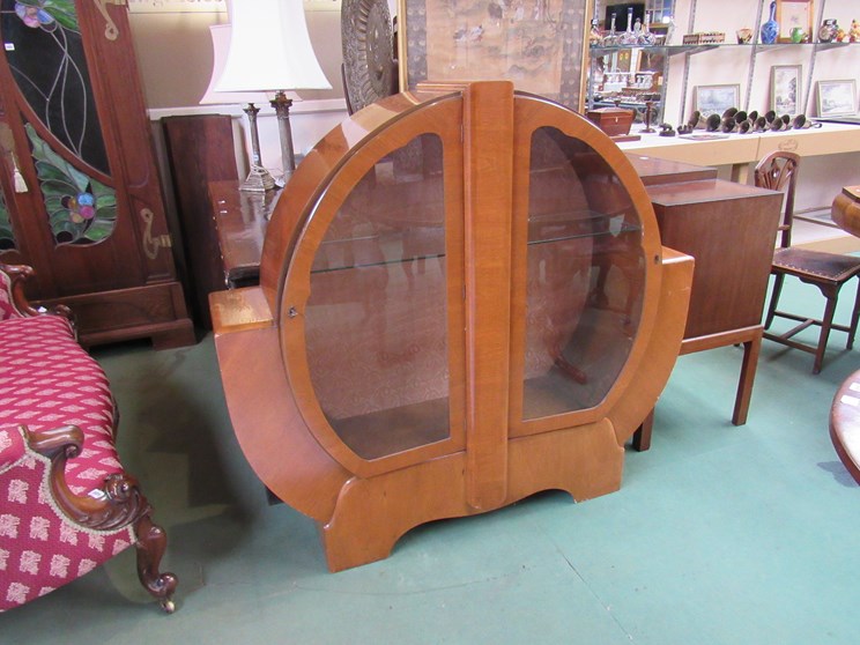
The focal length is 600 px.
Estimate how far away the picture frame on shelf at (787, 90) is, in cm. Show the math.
Opposite edges: (786, 65), (785, 115)
Real span ≈ 32.4 cm
Span in pixels = sqrt((786 - 785)^2 + (115 - 65)^2) = 50 px
Distance from the camera = focal length * real span / span in pixels = 600 * 32.4 / 50 = 388.8 cm
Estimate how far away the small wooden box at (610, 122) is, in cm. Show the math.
Opposite edges: (586, 115), (635, 112)
Real span ≈ 22.9 cm
Span in pixels = sqrt((635 - 586)^2 + (115 - 112)^2) = 49 px
Distance from the camera = focal length * real span / span in pixels = 600 * 22.9 / 49 = 280.4 cm
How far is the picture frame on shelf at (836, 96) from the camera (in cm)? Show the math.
Opposite edges: (815, 98), (857, 98)
Real span ≈ 28.1 cm
Span in pixels = 857 - 815 = 42 px
Distance from the camera = focal length * real span / span in pixels = 600 * 28.1 / 42 = 401.4 cm
